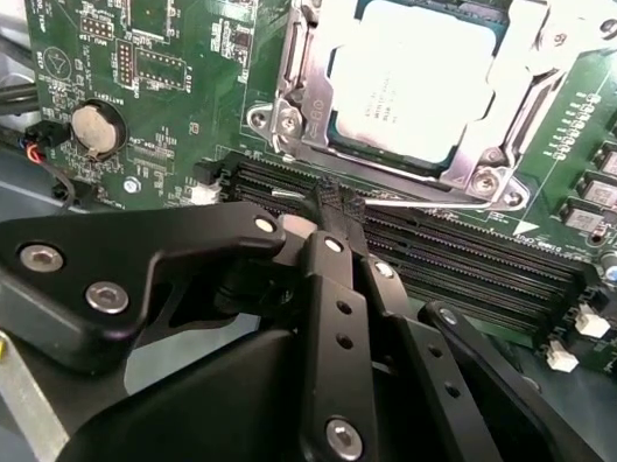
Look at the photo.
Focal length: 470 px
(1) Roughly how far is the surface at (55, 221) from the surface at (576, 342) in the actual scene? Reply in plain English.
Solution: The estimated distance from the surface at (576, 342) to the surface at (55, 221) is 171 mm.
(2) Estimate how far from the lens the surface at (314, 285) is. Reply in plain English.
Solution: Looking through the camera, the surface at (314, 285) is about 96 mm away.
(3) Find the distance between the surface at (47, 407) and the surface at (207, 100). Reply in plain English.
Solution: The distance of the surface at (47, 407) from the surface at (207, 100) is about 132 mm.
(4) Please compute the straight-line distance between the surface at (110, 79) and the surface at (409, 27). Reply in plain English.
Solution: The real-world distance between the surface at (110, 79) and the surface at (409, 27) is approximately 114 mm.
